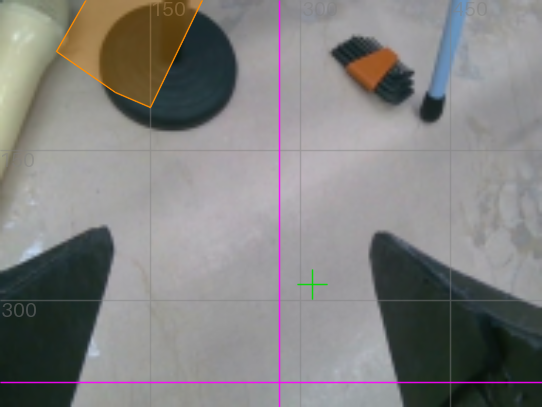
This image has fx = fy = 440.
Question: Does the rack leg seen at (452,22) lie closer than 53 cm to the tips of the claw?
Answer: Yes

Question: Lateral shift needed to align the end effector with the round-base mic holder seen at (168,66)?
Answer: Left: 6.6 cm

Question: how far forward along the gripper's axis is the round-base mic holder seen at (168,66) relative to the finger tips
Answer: Around 20.4 cm

